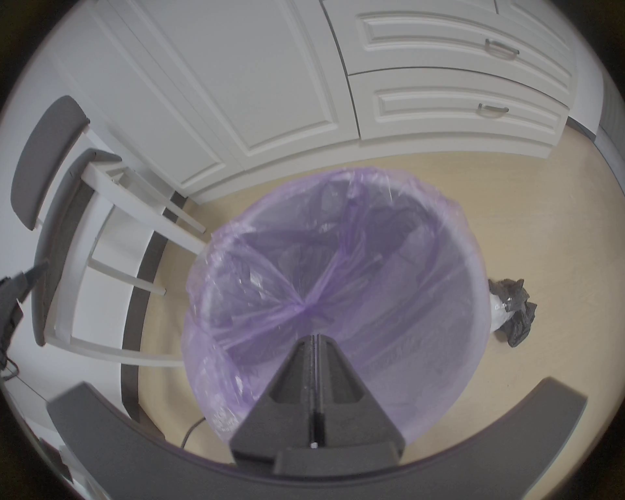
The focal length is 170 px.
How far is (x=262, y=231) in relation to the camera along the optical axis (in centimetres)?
17.2

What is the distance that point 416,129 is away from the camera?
35.5 centimetres

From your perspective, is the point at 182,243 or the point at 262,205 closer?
the point at 262,205

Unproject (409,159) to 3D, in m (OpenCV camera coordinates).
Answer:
(0.298, -0.277, 0.436)

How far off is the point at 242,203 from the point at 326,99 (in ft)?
1.498

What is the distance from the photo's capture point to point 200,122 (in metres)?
0.363

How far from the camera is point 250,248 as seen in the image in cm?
16.6

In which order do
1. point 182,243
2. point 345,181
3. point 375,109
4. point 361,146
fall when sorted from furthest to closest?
point 361,146 > point 375,109 > point 182,243 > point 345,181

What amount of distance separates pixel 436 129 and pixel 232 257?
22.55 inches

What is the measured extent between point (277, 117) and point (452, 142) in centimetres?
52.0

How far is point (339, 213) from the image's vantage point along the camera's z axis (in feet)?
0.539

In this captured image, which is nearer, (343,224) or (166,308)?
(343,224)

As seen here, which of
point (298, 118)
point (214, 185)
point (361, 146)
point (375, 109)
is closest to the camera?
point (375, 109)

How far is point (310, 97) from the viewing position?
0.324m

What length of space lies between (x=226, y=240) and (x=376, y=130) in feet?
1.537

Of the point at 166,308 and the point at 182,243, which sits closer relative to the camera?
the point at 182,243

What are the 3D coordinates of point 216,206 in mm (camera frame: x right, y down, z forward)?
(-430, -195, 677)

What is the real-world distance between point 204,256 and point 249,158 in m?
0.475

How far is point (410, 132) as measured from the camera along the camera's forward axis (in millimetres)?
369

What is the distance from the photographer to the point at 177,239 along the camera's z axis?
0.833 feet

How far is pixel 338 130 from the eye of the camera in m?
0.402

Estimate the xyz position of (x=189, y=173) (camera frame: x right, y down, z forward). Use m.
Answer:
(-0.494, -0.305, 0.545)

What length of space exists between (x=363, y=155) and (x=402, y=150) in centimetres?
12.4
